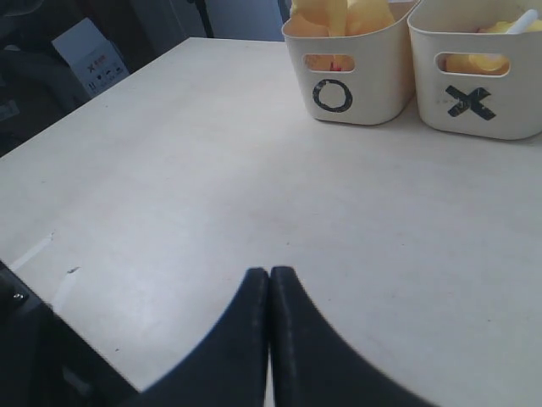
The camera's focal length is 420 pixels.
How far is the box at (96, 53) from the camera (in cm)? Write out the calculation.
Real size ≈ 19.8 cm
Opposite edges: (72, 71), (111, 43)
Size in pixels = √((111 - 72)² + (71 - 43)²) = 48 px
Distance = focal length × real size / size in pixels = 420 × 19.8 / 48 = 173.2 cm
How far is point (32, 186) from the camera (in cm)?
75.5
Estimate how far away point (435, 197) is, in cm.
47.6
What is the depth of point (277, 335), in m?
0.09
